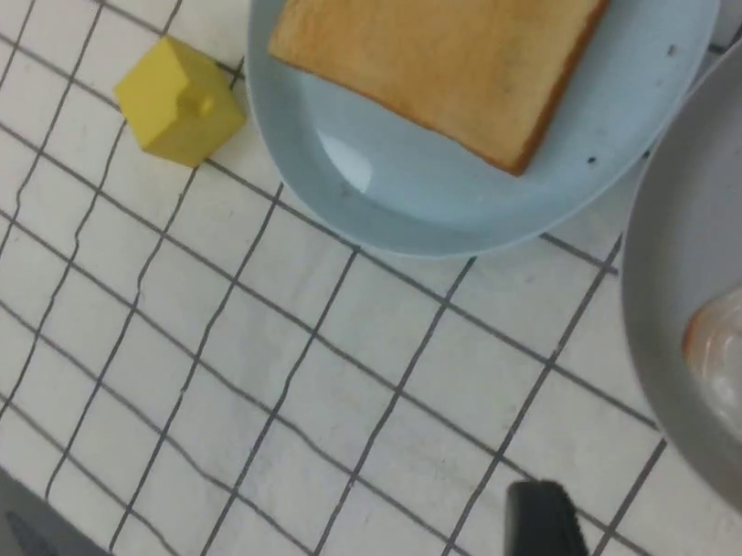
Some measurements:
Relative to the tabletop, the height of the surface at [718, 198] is 0 mm.
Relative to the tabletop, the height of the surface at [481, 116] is 19 mm.
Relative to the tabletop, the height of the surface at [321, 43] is 26 mm.
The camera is 304 mm above the tabletop.
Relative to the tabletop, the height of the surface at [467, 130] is 19 mm.
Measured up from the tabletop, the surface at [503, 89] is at 19 mm.
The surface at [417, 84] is 22 mm above the tabletop.
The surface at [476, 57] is 21 mm above the tabletop.
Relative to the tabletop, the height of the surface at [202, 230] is 0 mm.
